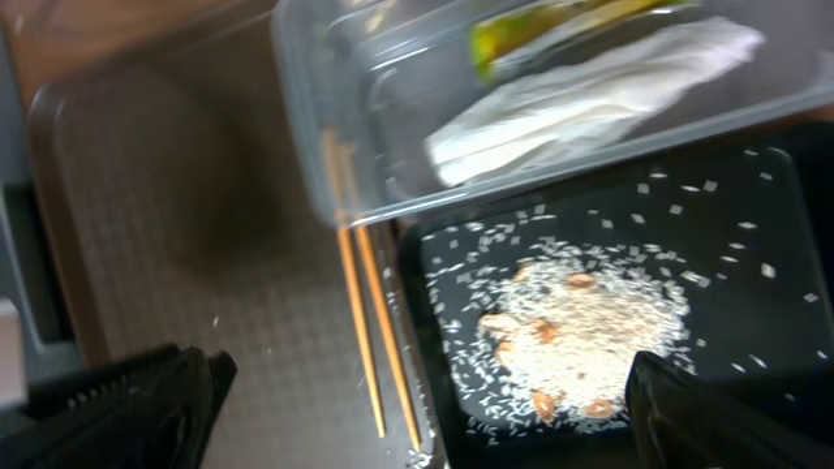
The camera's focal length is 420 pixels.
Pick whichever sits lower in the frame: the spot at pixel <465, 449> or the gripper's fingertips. The spot at pixel <465, 449>
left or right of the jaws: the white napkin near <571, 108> Right
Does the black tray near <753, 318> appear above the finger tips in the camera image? Yes
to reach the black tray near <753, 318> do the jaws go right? Yes
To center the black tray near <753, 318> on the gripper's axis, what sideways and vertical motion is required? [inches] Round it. 9 inches right, then 4 inches down
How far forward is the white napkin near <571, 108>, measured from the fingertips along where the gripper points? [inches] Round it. 8 inches
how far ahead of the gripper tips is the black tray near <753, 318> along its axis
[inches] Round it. 6 inches
